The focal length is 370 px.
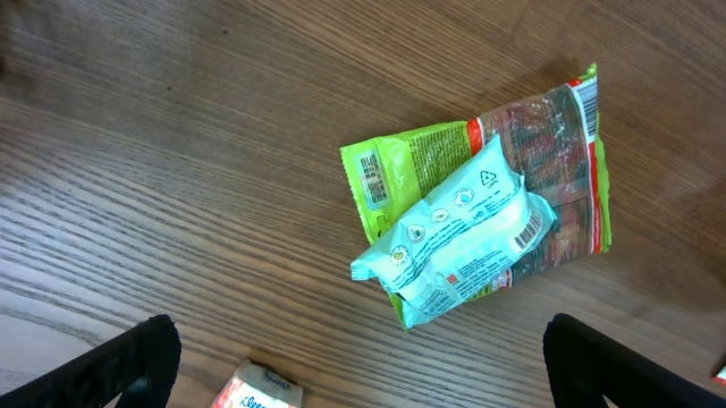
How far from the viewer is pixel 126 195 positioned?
224 mm

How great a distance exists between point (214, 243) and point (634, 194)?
0.318 metres

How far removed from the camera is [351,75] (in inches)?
8.96

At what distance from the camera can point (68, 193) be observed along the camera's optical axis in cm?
21.8

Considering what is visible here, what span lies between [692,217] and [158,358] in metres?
0.392

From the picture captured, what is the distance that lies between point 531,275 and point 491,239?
0.298ft

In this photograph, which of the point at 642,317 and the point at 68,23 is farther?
the point at 642,317

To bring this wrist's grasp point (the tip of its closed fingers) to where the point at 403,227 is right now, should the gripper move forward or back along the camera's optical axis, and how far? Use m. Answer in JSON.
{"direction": "forward", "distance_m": 0.131}

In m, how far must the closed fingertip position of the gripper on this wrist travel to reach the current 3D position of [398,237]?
0.133

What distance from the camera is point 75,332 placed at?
24.2cm

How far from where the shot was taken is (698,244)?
1.032 feet

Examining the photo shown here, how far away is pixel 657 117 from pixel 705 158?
6.2 centimetres

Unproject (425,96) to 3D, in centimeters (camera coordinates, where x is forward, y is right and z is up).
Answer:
(23.9, 4.0, 7.0)

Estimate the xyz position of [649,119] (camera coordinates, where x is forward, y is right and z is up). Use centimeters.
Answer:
(27.3, 21.4, 6.4)

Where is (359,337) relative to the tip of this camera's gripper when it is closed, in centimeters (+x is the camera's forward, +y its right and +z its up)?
(18.4, -0.3, -6.7)

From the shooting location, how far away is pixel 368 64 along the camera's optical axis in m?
0.227

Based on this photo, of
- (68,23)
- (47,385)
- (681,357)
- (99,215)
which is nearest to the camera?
(47,385)

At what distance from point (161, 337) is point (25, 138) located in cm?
19.8

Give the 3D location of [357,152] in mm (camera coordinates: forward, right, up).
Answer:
(233, -4, 33)

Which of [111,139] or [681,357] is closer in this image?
[111,139]

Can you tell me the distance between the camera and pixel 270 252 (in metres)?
0.249

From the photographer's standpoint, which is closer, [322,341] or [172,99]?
[172,99]

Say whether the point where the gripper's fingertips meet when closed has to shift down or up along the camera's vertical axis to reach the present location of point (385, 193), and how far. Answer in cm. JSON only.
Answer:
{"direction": "up", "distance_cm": 4.1}

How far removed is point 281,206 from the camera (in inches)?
9.54

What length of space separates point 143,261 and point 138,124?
0.088 m

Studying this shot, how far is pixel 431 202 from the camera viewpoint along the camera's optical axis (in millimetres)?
224

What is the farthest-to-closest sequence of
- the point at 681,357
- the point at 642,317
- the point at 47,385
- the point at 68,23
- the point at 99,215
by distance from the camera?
the point at 681,357
the point at 642,317
the point at 99,215
the point at 68,23
the point at 47,385
